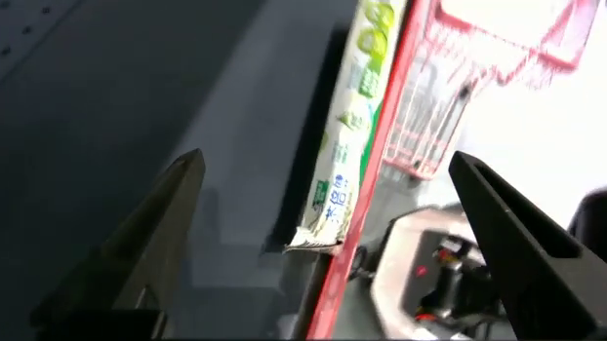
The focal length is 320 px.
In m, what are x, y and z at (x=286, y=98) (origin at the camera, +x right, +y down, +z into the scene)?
(-0.015, -0.062, 0.278)

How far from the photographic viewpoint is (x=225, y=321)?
20.8cm

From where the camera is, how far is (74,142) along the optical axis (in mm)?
257

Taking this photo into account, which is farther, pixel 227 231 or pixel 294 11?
pixel 294 11

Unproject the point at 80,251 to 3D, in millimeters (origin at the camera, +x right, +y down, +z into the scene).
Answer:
(-158, 58, 224)

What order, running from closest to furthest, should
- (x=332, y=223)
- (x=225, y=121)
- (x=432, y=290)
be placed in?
(x=332, y=223) → (x=225, y=121) → (x=432, y=290)

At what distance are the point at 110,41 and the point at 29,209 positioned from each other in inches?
6.57

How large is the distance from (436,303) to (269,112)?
86.8 centimetres

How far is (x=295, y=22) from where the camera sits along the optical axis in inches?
12.43

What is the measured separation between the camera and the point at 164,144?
0.258 metres

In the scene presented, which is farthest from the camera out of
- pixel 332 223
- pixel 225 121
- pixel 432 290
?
pixel 432 290

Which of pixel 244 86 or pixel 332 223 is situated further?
pixel 244 86

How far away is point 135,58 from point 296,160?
7.14 inches

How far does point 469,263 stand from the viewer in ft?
3.182

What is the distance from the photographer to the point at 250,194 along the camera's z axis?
242 millimetres

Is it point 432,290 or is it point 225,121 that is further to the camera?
point 432,290

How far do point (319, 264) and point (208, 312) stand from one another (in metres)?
0.082

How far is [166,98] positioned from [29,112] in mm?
110

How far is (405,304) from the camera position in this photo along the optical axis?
2.926 feet

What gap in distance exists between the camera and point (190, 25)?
314 mm

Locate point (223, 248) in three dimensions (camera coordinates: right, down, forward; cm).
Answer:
(-5.7, 5.6, 22.7)

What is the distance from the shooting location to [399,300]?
35.24 inches

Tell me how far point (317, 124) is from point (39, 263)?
0.226 metres
